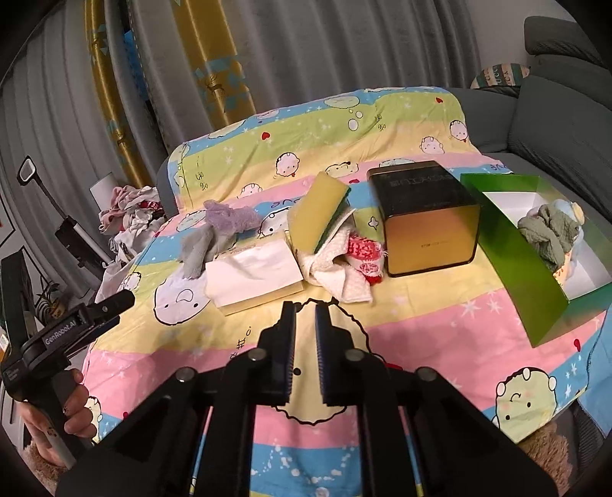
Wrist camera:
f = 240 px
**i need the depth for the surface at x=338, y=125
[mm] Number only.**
605

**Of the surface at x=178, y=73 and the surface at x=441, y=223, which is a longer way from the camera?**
surface at x=178, y=73

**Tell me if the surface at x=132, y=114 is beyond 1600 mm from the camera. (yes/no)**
no

